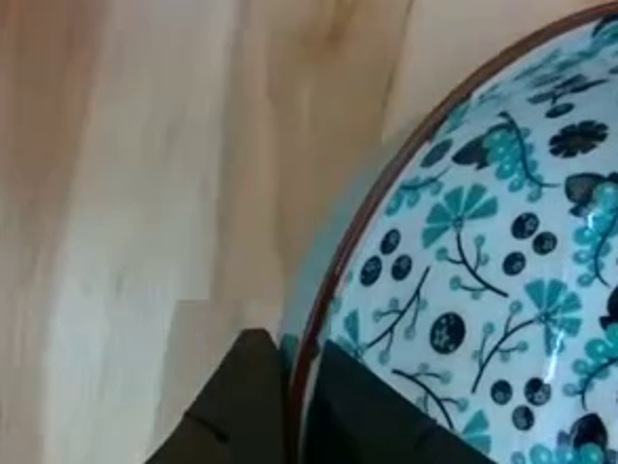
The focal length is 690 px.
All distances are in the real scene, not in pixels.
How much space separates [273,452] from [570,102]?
0.094 m

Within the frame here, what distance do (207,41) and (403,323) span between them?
70mm

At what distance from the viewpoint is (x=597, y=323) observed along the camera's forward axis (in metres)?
0.157

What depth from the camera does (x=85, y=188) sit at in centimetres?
14.0

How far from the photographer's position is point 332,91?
0.157m

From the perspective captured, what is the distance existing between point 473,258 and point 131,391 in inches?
3.37

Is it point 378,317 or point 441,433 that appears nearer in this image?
point 441,433

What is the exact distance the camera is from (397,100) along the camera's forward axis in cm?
16.5

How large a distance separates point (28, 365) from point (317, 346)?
0.090 meters

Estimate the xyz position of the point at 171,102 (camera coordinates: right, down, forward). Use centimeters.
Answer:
(-2.9, -2.7, 14.2)

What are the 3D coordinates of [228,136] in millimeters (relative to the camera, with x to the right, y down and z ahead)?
(-18, -21, 150)

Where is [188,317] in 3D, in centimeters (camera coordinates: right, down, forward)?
(-2.9, 2.1, 16.2)

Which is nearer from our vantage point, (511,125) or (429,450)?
(429,450)

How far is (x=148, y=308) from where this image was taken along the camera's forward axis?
0.514ft

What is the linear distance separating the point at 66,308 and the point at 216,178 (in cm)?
4.5

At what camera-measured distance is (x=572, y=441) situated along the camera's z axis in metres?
0.155

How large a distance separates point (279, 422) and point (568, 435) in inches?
4.10

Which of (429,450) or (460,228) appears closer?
(429,450)

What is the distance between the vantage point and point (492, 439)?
5.95 inches

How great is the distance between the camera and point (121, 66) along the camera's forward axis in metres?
0.135

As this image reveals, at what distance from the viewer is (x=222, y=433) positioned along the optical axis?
0.070 metres
